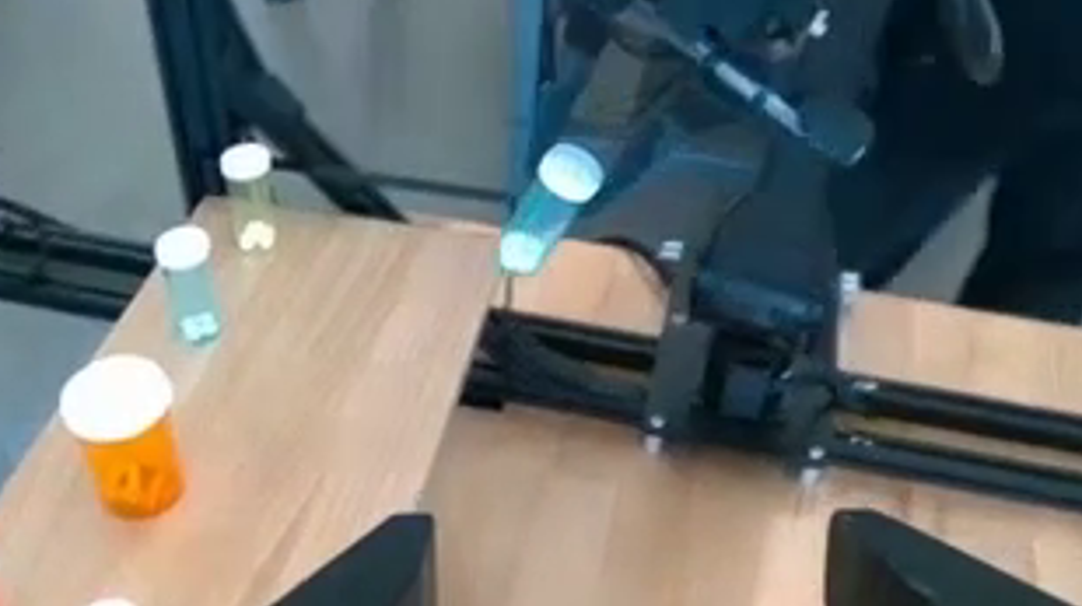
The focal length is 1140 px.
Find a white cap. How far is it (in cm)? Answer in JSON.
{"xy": [120, 394], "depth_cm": 50.2}
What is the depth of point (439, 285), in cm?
66.2
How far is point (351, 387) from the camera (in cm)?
59.9
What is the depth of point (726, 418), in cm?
77.0
